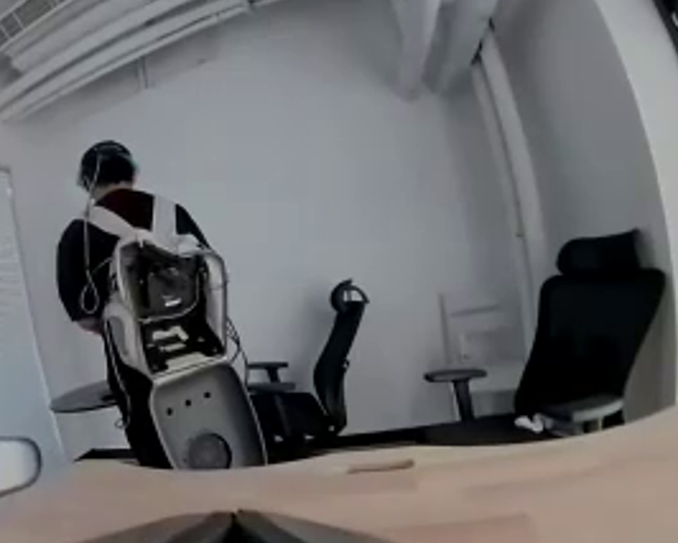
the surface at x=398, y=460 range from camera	2ft
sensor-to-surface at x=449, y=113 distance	8ft
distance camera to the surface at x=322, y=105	8ft
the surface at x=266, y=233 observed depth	8ft
